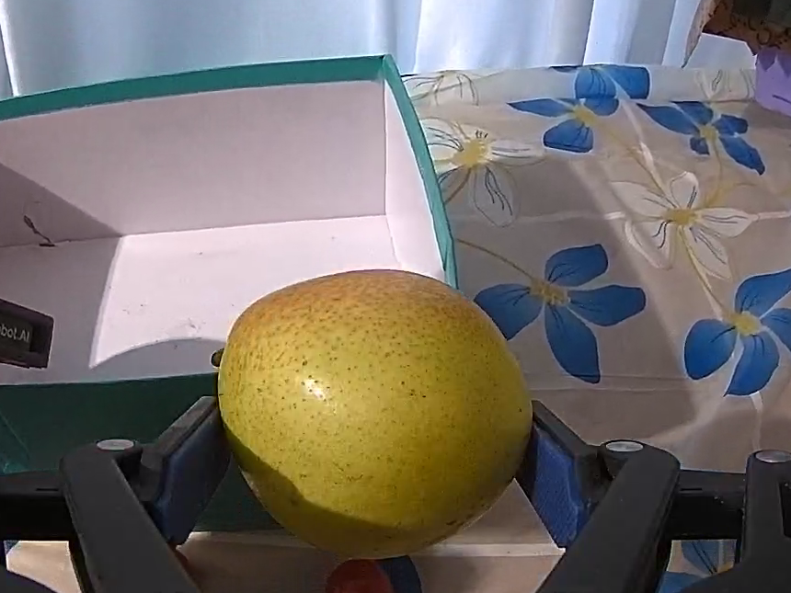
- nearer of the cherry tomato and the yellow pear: the yellow pear
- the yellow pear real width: 2.1 inches
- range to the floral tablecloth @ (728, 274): 14.8 inches
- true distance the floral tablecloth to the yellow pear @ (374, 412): 13.7 inches
